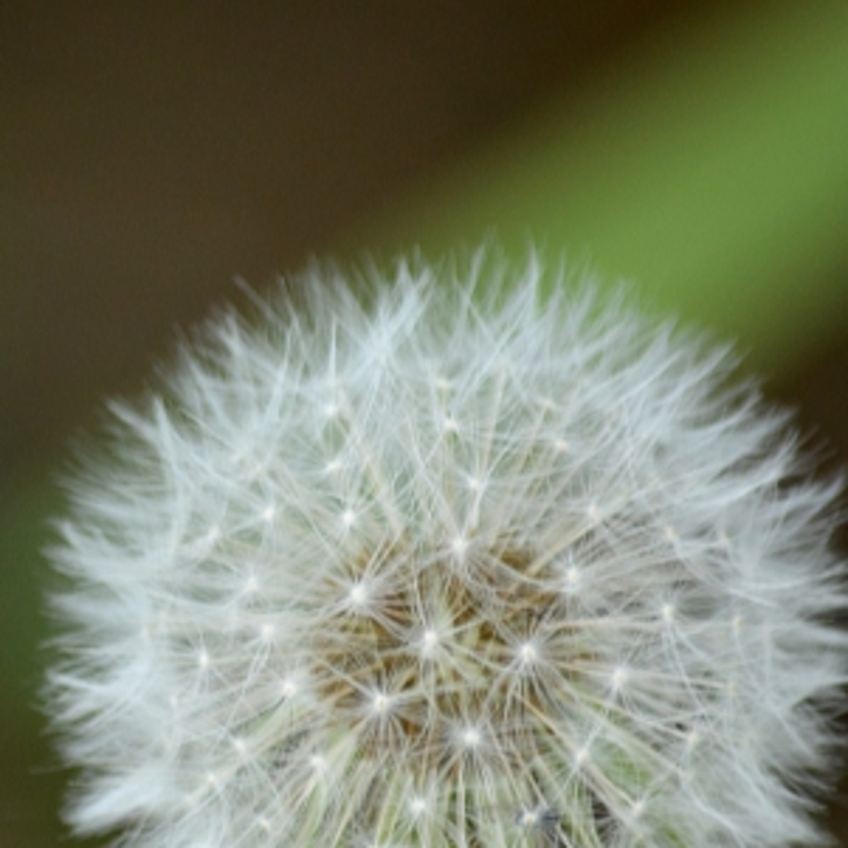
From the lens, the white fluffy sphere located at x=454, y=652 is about 12.4 centimetres away.
